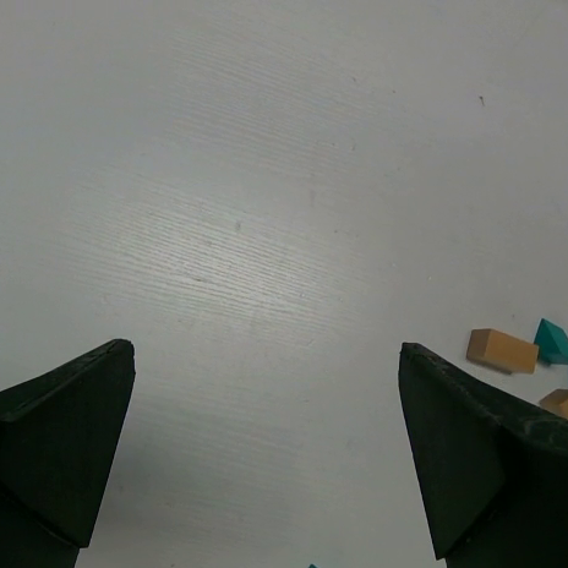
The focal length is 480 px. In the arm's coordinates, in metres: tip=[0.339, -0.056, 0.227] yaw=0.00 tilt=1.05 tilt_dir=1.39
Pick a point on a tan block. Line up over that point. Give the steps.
Tan block: at (495, 349)
Going straight down, the gripper lands at: (190, 360)
Error right in the picture ≈ 0.241 m
Error up in the picture ≈ 0.008 m
Picture right, in the arm's axes = (cos(yaw), sin(yaw)) = (cos(0.00), sin(0.00)) = (1.000, 0.000)
Picture up, in the arm's axes = (-sin(yaw), cos(yaw)) = (0.000, 1.000)
Move = error right × picture right + error up × picture up = 0.241 × (1.000, 0.000) + 0.008 × (0.000, 1.000) = (0.241, 0.008) m
New position = tip + move = (0.339, -0.056) + (0.241, 0.008) = (0.580, -0.048) m
Distance to move = √(0.241² + 0.008²) = 0.241 m
Lined up before the move (within 0.02 m)? 0.241 ≥ 0.02, so no
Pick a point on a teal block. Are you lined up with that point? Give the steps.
Teal block: at (557, 351)
Going straight down, the gripper lands at: (190, 360)
Error right in the picture ≈ 0.304 m
Error up in the picture ≈ 0.007 m
Picture right, in the arm's axes = (cos(yaw), sin(yaw)) = (cos(0.00), sin(0.00)) = (1.000, 0.000)
Picture up, in the arm's axes = (-sin(yaw), cos(yaw)) = (0.000, 1.000)
Move = error right × picture right + error up × picture up = 0.304 × (1.000, 0.000) + 0.007 × (0.000, 1.000) = (0.304, 0.007) m
New position = tip + move = (0.339, -0.056) + (0.304, 0.007) = (0.643, -0.049) m
Distance to move = √(0.304² + 0.007²) = 0.304 m
Lined up (within 0.02 m)? 0.304 ≥ 0.02, so no
